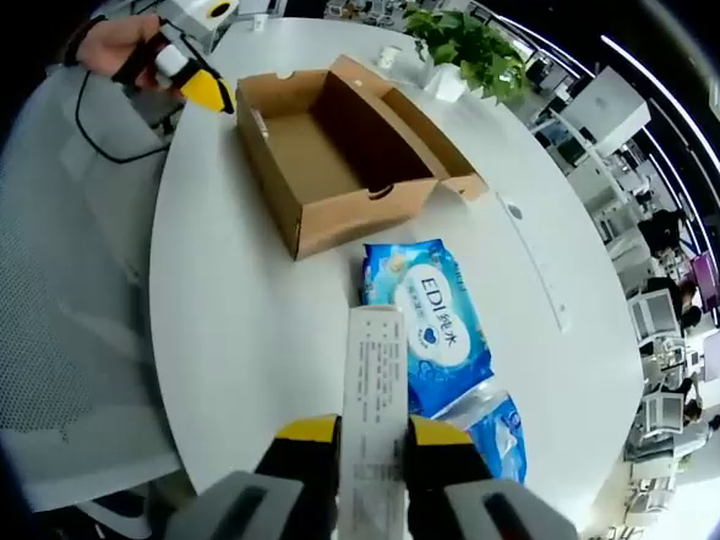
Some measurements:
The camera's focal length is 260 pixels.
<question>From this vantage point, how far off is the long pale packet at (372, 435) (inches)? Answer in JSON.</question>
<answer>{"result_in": 3.4}</answer>
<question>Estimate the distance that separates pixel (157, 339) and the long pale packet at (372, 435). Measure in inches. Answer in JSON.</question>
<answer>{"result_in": 9.1}</answer>
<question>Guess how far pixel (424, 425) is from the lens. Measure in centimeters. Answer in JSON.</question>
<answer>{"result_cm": 8.6}</answer>
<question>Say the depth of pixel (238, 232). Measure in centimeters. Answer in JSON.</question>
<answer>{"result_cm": 26.6}</answer>
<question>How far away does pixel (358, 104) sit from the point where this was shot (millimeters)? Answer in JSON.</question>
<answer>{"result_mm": 326}</answer>
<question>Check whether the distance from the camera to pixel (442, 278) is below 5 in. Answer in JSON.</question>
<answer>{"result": false}</answer>
